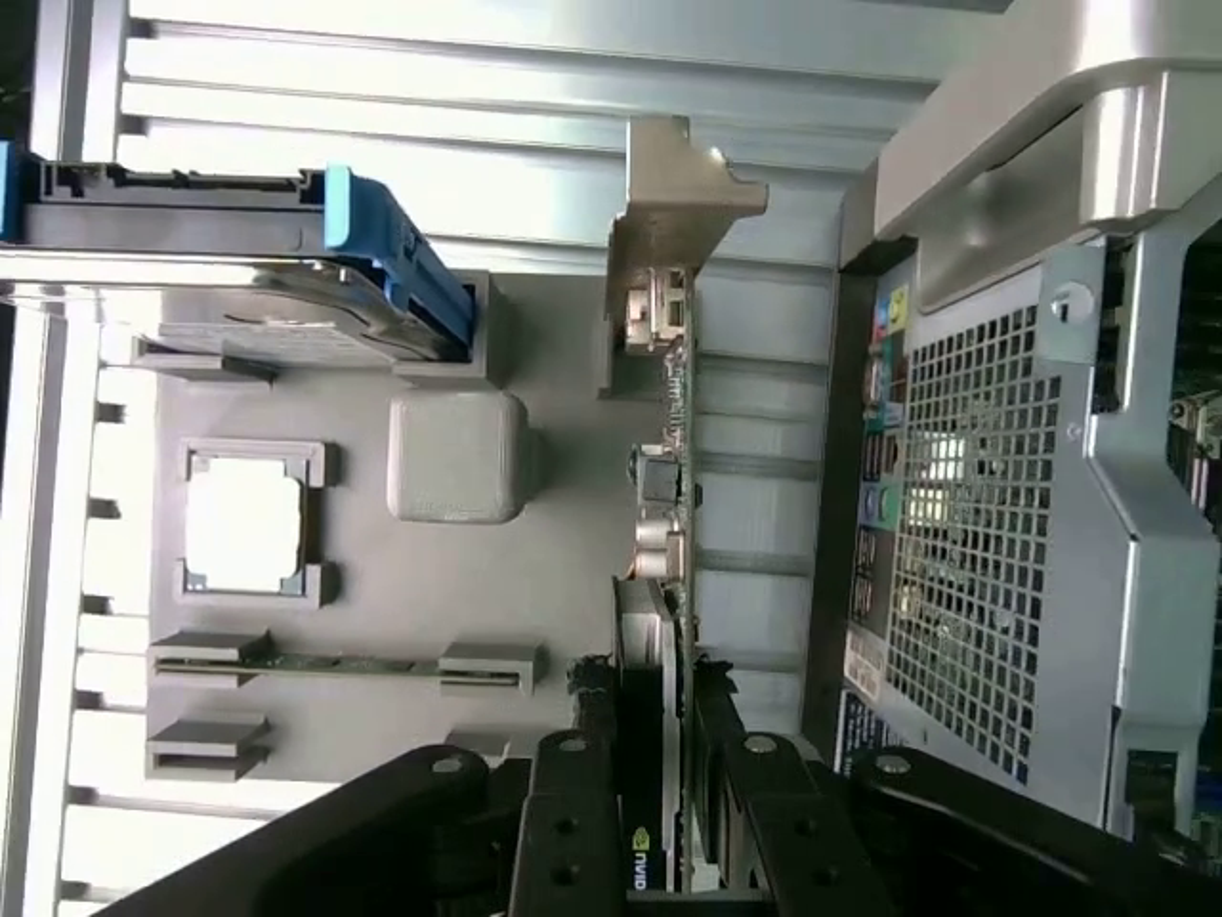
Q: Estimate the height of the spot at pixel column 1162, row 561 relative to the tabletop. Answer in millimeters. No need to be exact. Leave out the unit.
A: 162
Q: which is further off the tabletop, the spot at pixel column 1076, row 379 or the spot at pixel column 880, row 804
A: spot at pixel column 880, row 804
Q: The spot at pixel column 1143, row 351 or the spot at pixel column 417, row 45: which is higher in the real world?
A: spot at pixel column 1143, row 351
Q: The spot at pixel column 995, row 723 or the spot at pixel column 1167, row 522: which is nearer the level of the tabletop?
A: spot at pixel column 995, row 723
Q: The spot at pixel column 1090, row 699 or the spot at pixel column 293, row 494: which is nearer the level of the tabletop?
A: spot at pixel column 293, row 494
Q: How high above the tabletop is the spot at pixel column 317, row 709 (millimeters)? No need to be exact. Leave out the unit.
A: 0
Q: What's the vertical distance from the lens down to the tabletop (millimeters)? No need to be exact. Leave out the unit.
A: 301
